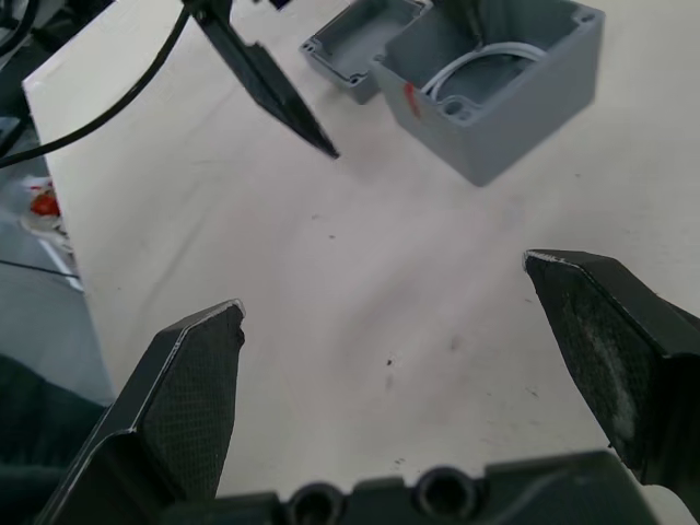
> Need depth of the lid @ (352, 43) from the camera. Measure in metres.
roughly 0.296 metres
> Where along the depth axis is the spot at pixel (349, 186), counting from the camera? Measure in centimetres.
roughly 23.0 centimetres
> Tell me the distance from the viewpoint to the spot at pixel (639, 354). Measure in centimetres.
roughly 6.4 centimetres
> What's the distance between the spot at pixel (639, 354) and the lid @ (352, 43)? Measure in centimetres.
roughly 28.8 centimetres
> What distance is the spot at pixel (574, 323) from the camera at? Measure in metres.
roughly 0.084 metres
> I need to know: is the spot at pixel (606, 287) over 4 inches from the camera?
no
